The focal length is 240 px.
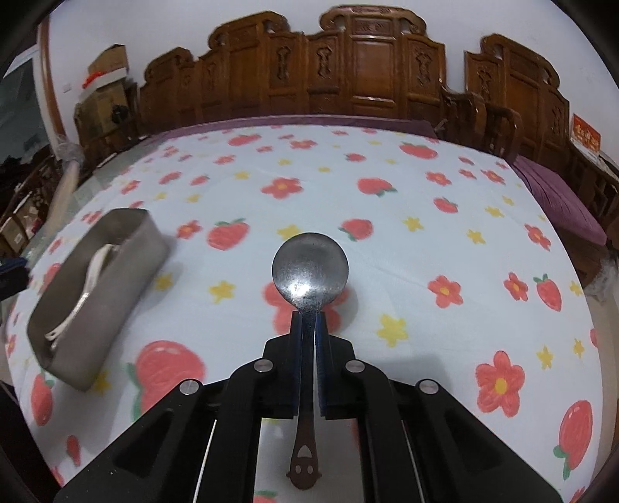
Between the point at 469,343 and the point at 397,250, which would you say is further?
the point at 397,250

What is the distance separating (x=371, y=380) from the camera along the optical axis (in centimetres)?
7.1

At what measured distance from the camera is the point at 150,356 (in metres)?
0.159

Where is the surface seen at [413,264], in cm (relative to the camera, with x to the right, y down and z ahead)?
(9.8, 0.3, 20.9)

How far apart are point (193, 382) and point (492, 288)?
0.245 meters

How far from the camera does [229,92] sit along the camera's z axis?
1.079m

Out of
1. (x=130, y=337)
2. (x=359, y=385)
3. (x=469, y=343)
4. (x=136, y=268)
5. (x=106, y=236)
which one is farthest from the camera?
(x=106, y=236)

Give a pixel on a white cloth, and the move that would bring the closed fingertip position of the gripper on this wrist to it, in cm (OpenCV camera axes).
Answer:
(387, 231), offset (8.2, -6.7, 11.1)

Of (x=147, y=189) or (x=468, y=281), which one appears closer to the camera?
(x=468, y=281)

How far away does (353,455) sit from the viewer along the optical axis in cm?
10.9

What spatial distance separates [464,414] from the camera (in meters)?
0.050

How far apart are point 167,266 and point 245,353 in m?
0.143

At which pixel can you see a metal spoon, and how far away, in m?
(309, 267), 0.134 m

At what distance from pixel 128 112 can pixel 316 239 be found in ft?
6.834

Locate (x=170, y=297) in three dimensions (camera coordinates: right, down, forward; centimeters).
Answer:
(-13.4, 3.5, 20.2)

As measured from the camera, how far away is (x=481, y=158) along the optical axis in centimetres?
39.2

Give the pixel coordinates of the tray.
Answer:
[93, 294]

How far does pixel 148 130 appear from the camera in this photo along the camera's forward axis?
4.467 feet

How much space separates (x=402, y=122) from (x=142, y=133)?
6.230 feet

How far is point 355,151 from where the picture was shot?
15.41 inches
